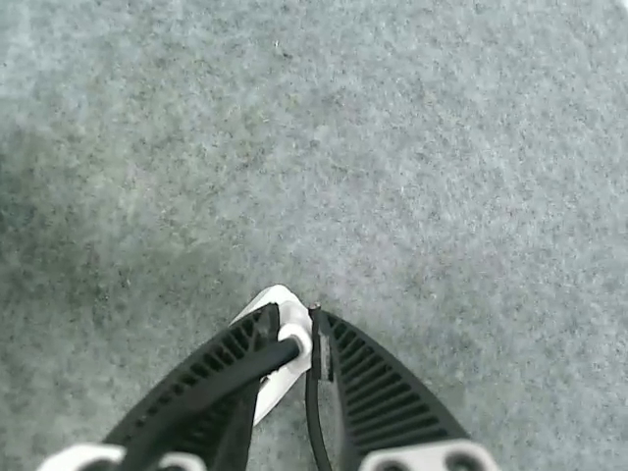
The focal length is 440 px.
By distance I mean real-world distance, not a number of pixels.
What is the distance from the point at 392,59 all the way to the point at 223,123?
8.9 cm

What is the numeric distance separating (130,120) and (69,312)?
74mm

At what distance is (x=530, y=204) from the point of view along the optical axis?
0.734 feet

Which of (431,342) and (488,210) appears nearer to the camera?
(431,342)

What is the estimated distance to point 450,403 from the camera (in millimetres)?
194

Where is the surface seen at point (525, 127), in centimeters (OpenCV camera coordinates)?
(10.5, -5.7, 23.1)

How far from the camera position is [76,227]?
0.158m

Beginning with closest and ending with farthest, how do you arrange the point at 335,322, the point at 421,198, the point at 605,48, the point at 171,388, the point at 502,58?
the point at 171,388 < the point at 335,322 < the point at 421,198 < the point at 502,58 < the point at 605,48

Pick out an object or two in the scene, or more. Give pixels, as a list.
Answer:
- white two-prong plug (277, 297)

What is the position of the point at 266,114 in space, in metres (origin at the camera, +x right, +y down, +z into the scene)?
(-0.024, -0.052, 0.188)

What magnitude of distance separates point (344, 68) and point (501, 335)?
0.471 feet

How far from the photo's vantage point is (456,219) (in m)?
0.209

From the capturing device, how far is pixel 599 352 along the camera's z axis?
8.80 inches

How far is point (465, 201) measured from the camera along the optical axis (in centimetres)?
21.2

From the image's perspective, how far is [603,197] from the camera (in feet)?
0.787

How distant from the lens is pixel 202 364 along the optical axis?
98 millimetres

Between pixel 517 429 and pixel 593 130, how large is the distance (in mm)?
165

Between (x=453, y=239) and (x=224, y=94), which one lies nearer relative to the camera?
(x=224, y=94)
